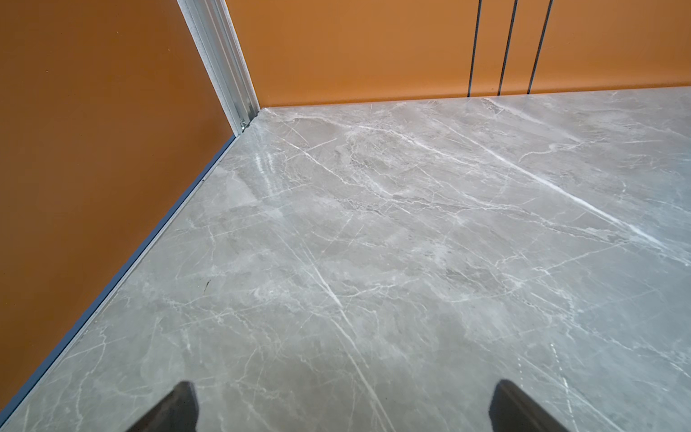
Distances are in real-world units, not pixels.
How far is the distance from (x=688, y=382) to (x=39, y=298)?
1.425 ft

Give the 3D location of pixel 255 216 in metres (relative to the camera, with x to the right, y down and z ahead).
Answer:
(-0.084, 0.000, 0.285)

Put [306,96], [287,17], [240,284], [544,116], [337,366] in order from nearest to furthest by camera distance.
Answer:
[337,366], [240,284], [544,116], [287,17], [306,96]

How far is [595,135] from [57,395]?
468 millimetres

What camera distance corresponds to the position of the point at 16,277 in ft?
0.780

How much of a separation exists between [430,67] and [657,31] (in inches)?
9.40

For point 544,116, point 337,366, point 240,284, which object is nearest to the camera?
point 337,366

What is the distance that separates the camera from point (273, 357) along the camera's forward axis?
0.614 feet

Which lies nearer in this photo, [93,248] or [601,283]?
[601,283]

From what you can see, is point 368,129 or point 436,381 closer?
point 436,381

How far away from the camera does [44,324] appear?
0.831 ft

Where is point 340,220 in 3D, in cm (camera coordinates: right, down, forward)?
(-0.5, 0.4, 26.3)

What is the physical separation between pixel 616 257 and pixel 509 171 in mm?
102

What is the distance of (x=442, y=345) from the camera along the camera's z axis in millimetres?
176

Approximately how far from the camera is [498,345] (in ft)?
0.559

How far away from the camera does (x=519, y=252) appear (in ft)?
0.694

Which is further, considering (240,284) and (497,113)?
(497,113)

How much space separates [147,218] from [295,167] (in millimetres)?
179

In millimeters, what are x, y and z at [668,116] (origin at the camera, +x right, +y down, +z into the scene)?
(307, -88, 290)

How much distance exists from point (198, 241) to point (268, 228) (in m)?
0.065

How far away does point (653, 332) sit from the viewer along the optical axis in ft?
0.534

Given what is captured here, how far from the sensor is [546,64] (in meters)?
0.376

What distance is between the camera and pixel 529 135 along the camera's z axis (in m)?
0.304
